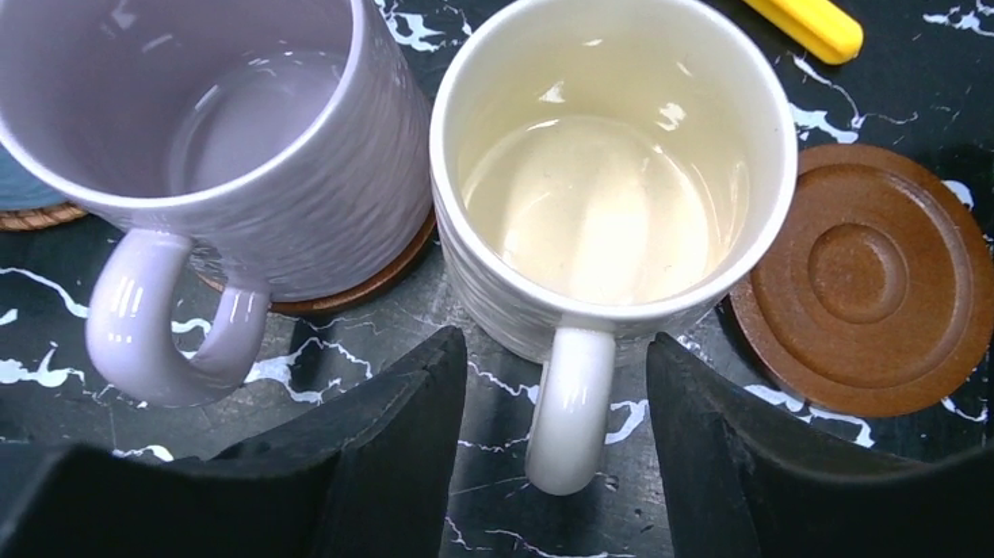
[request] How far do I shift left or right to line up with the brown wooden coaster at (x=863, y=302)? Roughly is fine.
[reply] 5 inches right.
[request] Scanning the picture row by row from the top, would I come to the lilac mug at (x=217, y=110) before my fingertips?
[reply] Yes.
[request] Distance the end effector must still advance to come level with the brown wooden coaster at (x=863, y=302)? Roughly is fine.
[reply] Around 2 inches.
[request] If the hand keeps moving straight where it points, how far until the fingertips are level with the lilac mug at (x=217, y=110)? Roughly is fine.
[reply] Around 4 inches.
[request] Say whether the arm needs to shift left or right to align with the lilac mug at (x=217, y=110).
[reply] Left.
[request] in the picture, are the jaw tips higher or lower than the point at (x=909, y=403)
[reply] Higher.
